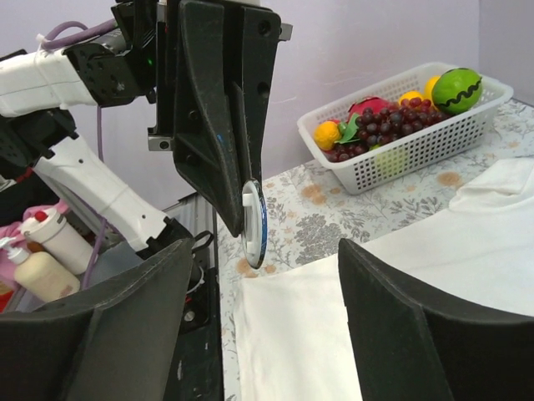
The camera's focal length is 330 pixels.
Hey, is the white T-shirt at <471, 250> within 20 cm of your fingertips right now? no
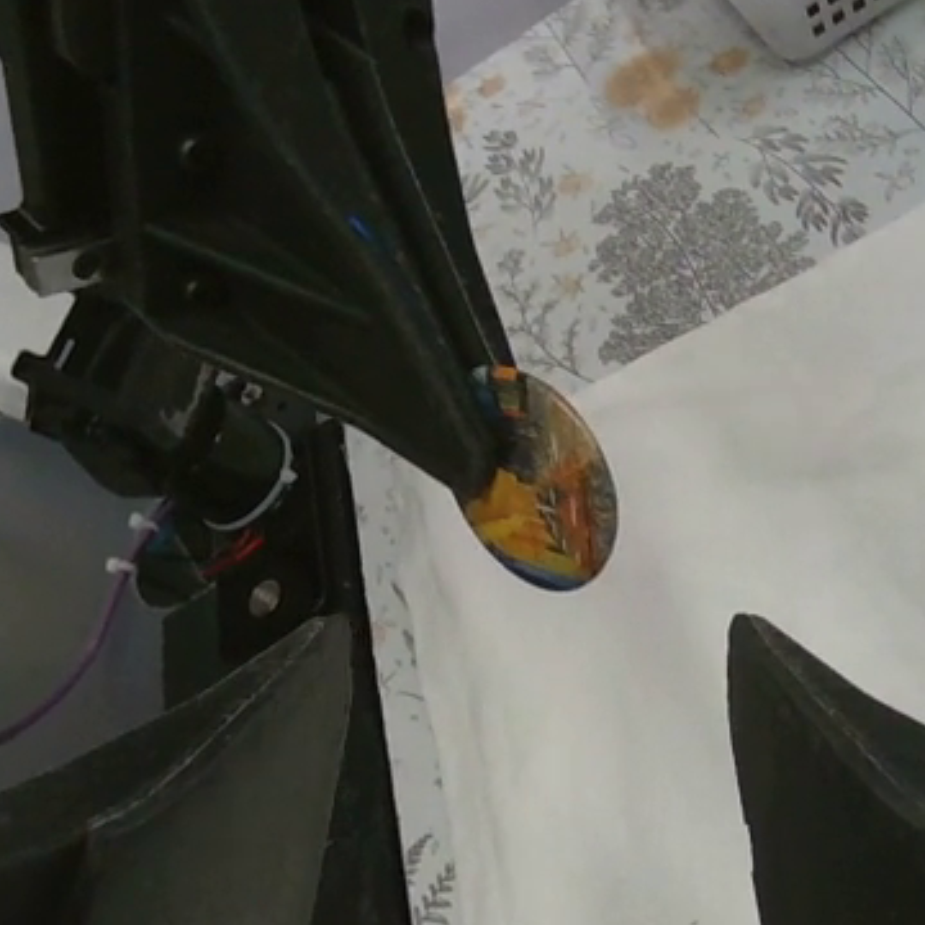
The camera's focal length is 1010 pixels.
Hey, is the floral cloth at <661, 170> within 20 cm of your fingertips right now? no
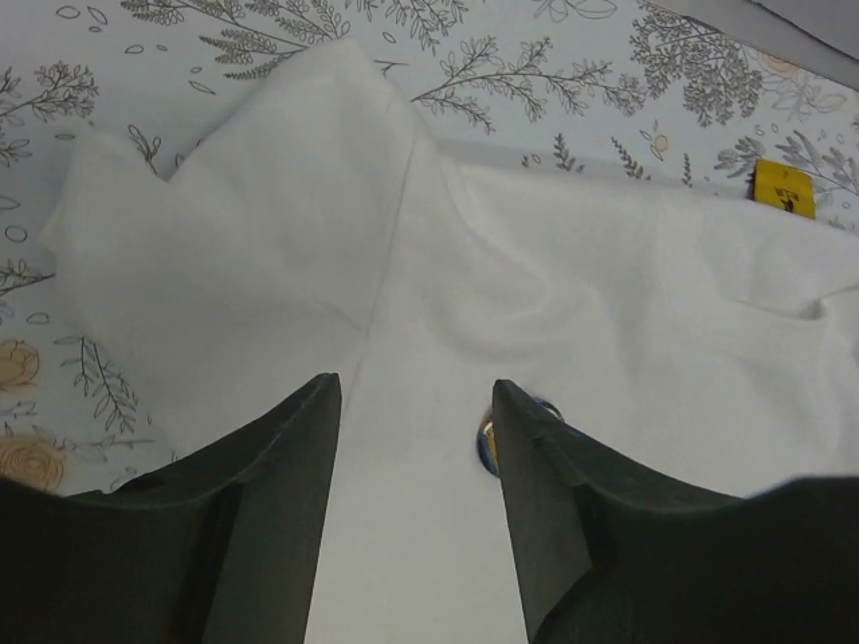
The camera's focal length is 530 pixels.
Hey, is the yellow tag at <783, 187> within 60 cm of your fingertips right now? yes
